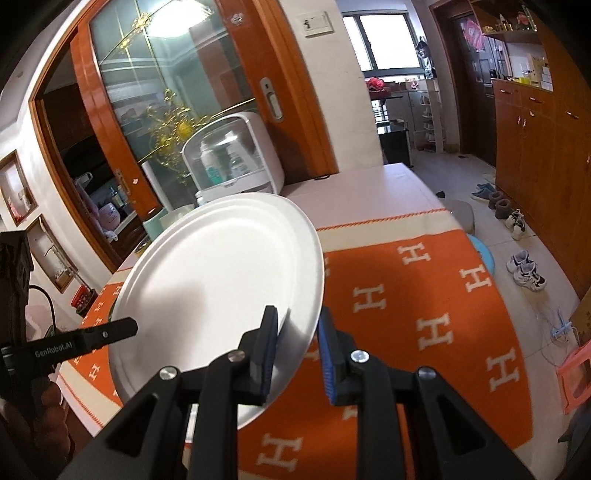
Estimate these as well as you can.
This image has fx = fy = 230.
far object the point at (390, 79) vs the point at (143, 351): point at (390, 79)
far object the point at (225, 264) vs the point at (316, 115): point at (316, 115)
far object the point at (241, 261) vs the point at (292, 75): point at (292, 75)
